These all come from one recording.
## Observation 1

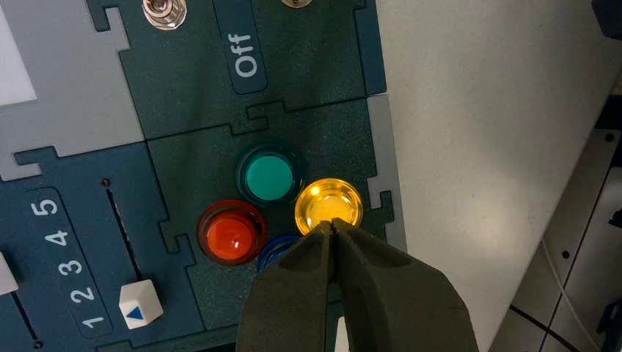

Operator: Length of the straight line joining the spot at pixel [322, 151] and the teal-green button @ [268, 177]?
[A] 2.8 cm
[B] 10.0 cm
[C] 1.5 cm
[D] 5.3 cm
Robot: [A] 2.8 cm
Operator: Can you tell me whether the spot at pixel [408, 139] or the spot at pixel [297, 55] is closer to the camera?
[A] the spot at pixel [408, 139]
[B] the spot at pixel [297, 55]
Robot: [B] the spot at pixel [297, 55]
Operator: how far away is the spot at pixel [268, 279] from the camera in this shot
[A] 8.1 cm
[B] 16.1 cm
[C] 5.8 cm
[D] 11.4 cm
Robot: [A] 8.1 cm
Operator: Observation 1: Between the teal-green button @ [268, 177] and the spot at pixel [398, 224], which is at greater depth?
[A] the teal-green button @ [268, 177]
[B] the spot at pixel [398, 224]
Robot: [B] the spot at pixel [398, 224]
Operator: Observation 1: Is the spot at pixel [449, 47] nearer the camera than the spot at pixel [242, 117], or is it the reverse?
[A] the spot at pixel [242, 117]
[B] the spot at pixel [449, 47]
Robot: [A] the spot at pixel [242, 117]
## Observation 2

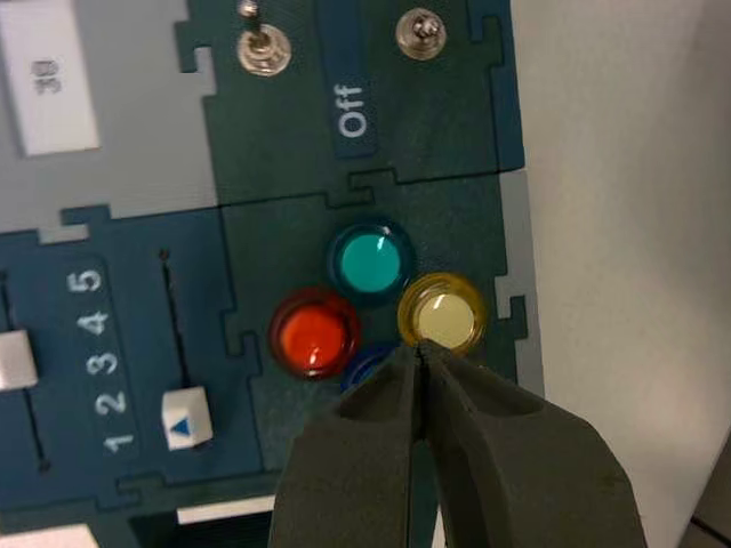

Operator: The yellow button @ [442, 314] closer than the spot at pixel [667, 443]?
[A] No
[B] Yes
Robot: [B] Yes
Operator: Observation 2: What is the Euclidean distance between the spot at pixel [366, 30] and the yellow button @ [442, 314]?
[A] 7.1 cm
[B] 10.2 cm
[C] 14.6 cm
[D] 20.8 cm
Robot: [B] 10.2 cm
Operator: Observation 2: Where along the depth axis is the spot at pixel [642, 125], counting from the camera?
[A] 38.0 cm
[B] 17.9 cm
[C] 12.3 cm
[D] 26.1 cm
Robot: [D] 26.1 cm
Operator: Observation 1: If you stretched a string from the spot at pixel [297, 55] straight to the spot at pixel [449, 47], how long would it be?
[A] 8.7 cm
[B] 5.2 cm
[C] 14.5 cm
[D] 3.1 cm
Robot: [C] 14.5 cm
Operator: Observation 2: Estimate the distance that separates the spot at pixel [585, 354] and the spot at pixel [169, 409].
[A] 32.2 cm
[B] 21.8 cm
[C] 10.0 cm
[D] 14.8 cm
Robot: [B] 21.8 cm
